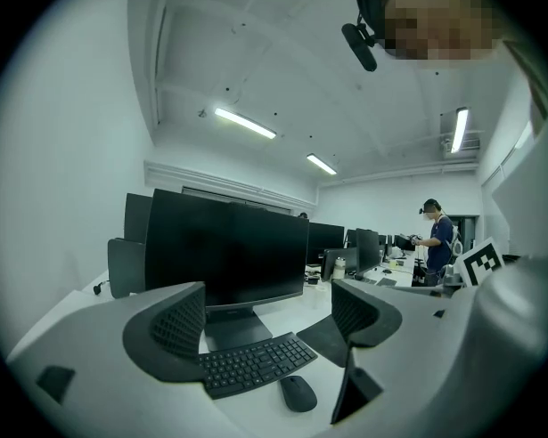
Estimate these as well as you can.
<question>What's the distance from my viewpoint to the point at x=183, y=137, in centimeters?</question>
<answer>248.4 cm</answer>
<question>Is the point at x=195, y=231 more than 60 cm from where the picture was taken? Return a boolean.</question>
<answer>False</answer>
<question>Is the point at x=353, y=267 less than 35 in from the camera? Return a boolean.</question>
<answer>False</answer>
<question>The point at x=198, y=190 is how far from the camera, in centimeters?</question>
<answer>307.7 cm</answer>
